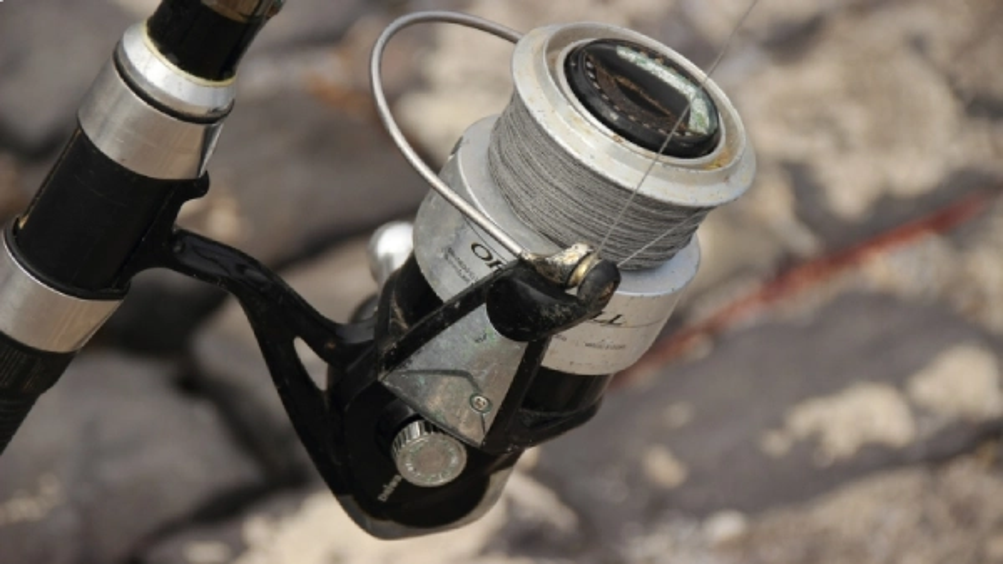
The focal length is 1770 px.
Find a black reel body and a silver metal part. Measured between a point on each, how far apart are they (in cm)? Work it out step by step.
Black reel body: at (455, 395), depth ≈ 37.2 cm
Silver metal part: at (482, 256), depth ≈ 36.8 cm
Offset in the image plane ≈ 3.0 cm
Depth offset = 37.2 - 36.8 = 0.4 cm
Straight-line distance = √(offset in the image plane² + depth offset²) = √(3.0² + 0.4²) = 3.0 cm
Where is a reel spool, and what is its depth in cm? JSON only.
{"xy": [605, 161], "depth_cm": 35.2}
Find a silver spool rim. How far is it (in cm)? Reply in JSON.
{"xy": [612, 148], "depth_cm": 35.3}
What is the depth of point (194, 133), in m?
0.35
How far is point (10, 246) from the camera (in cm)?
36.8
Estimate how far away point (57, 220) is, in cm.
36.0
